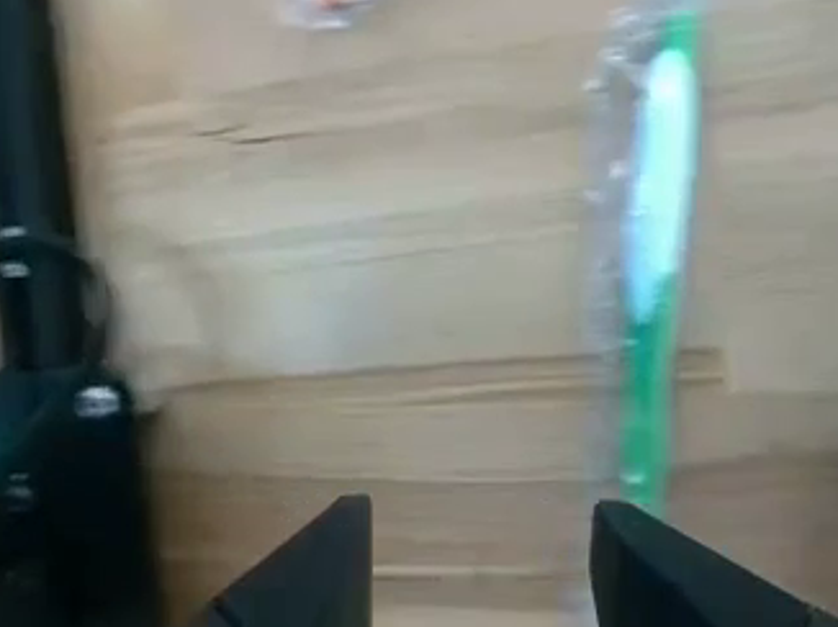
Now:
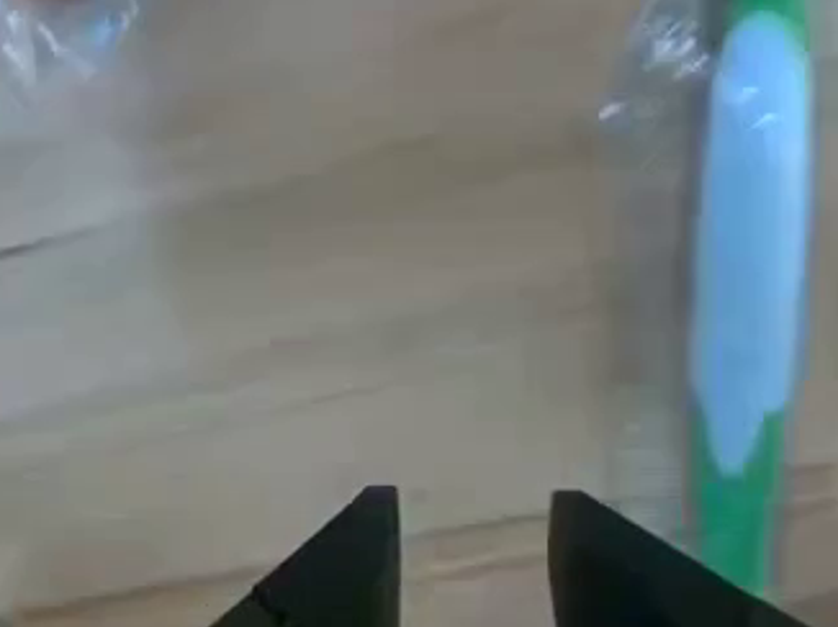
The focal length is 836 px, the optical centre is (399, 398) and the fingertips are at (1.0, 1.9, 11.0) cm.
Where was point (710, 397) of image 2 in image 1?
[634, 289]
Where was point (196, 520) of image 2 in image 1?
[311, 330]
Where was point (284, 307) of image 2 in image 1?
[392, 194]
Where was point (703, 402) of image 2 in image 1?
[629, 292]
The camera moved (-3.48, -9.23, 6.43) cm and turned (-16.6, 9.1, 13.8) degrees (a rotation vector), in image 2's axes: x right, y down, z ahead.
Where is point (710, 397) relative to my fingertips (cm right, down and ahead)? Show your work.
Match in image 1: (634, 289)
Lens distortion: small
With the camera's turn undone = (634, 289) rotated by (16.6, -9.1, -13.8) degrees = (446, -8)
Parallax in y = -8 - 397 = -405 px
Pixels from centre = -8 - 398 = -406 px
Depth = (focal length * move down - pixels from centre * move ahead) / parallax = (836 * (-9.23) - (-406) * 6.43) / (-405) = (-7716.28 - (-2610.58)) / (-405) = -5105.7 / (-405) = 12.6 cm
Right of the camera = (x - centre x) * depth / focal length = (710 - 399) * 12.6 / 836 = 4.7 cm
Down from the camera = (y - centre y) * depth / focal length = (397 - 398) * 12.6 / 836 = 0.0 cm
From the fingertips = (right, down, depth) - fingertips = (4.7, 0.0, 12.6) - (1.0, 1.9, 11.0) = (3.7, -1.9, 1.6) cm
Between the fingers? no
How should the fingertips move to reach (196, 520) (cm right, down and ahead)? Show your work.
Match in image 1: (311, 330)
Lens distortion: small
With the camera's turn undone = (311, 330) rotated by (16.6, -9.1, -13.8) degrees = (117, 112)
Parallax in y = 112 - 520 = -408 px
Pixels from centre = 112 - 398 = -286 px
Depth = (focal length * move down - pixels from centre * move ahead) / parallax = (836 * (-9.23) - (-286) * 6.43) / (-408) = (-7716.28 - (-1838.98)) / (-408) = -5877.3 / (-408) = 14.4 cm
Right of the camera = (x - centre x) * depth / focal length = (196 - 399) * 14.4 / 836 = -3.5 cm
Down from the camera = (y - centre y) * depth / focal length = (520 - 398) * 14.4 / 836 = 2.1 cm
From the fingertips = (right, down, depth) - fingertips = (-3.5, 2.1, 14.4) - (1.0, 1.9, 11.0) = (-4.5, 0.2, 3.4) cm
Between the fingers? no
